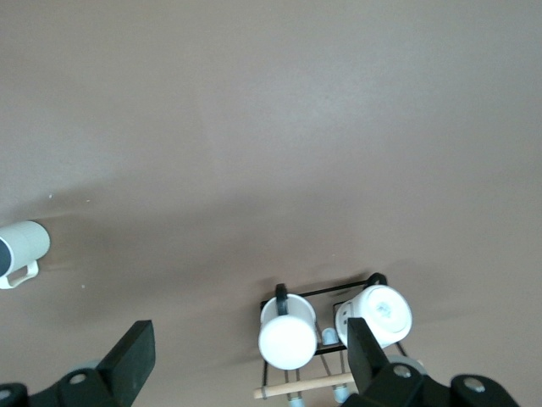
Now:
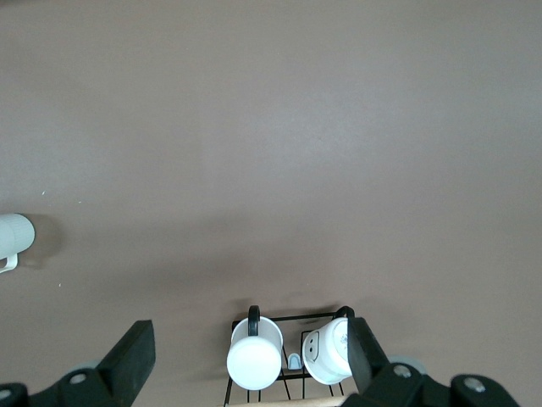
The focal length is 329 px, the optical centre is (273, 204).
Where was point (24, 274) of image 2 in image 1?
[48, 279]
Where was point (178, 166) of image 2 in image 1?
[181, 149]
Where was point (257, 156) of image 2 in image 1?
[262, 127]
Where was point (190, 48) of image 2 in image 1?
[174, 19]
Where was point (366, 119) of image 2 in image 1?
[375, 69]
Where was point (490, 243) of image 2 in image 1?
[529, 187]
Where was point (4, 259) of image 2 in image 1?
[24, 267]
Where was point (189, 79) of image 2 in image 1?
[178, 53]
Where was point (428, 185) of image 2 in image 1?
[453, 132]
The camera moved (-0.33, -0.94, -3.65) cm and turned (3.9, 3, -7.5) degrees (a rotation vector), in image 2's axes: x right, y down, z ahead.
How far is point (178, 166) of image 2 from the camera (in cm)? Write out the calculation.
Same point in image 1: (181, 149)
Lens distortion: small
With the camera's turn undone = (181, 149) rotated by (-3.9, -3, 7.5) degrees = (170, 158)
Parallax in x = 170 - 178 = -8 px, too small to triangulate
Depth by eye ≈ 62.1 cm
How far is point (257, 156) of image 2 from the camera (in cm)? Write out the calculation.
Same point in image 1: (262, 127)
Lens distortion: small
With the camera's turn undone = (262, 127) rotated by (-3.9, -3, 7.5) degrees = (254, 148)
Parallax in y = 148 - 156 = -8 px, too small to triangulate
Depth by eye ≈ 62.1 cm
